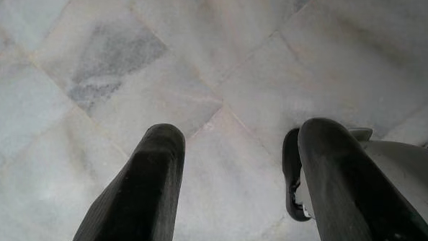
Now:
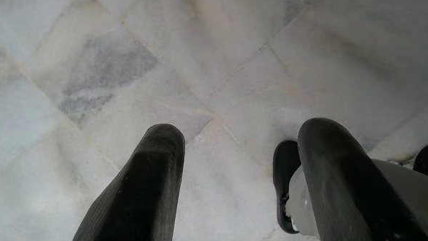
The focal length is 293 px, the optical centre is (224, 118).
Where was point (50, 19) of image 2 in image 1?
[59, 6]
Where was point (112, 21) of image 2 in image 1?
[120, 8]
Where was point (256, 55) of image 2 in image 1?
[266, 42]
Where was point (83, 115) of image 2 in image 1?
[93, 102]
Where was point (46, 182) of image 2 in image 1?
[56, 169]
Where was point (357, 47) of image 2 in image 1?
[370, 33]
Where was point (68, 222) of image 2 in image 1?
[79, 209]
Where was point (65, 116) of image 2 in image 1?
[74, 104]
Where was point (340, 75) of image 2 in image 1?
[351, 62]
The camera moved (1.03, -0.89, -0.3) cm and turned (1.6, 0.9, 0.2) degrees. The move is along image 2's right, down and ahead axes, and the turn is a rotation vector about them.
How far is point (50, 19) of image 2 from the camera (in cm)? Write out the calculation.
Same point in image 1: (59, 6)
Lens distortion: small
With the camera's turn undone = (59, 6) rotated by (-1.6, -0.9, -0.2) degrees = (54, 15)
Disparity in x = 54 - 50 = 4 px, too small to triangulate
Depth by eye ~ 68.3 cm
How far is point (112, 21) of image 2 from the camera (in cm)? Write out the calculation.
Same point in image 1: (120, 8)
Lens distortion: small
With the camera's turn undone = (120, 8) rotated by (-1.6, -0.9, -0.2) degrees = (115, 17)
Disparity in y = 17 - 21 = -4 px, too small to triangulate
Depth by eye ~ 66.8 cm
